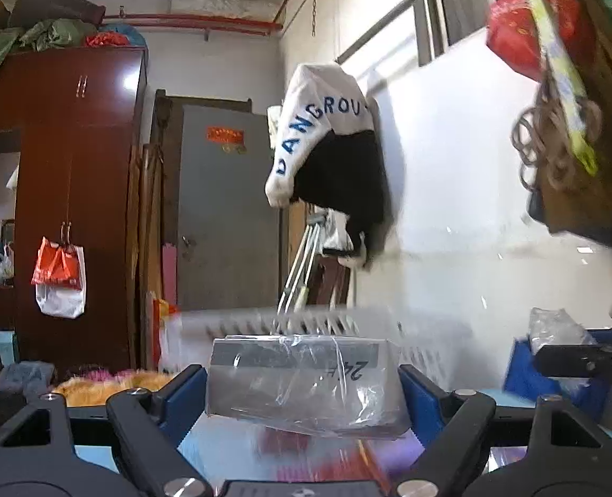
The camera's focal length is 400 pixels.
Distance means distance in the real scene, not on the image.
Question: Checking: how far is point (383,270) from point (269,19)? Round it. Tell me briefly.
Answer: roughly 2.5 m

Question: In this picture, how far from the camera is point (100,284)? Round it. Tell me briefly.
Answer: About 2.1 m.

Question: How long would a straight line from point (208,279) to point (100,284) be? Round it. Tell me briefly.
Answer: Best guess: 0.8 m.

Question: What is the distance between point (191,270) and point (157,204), measured point to point? Round it. Tell me briefly.
Answer: roughly 0.5 m

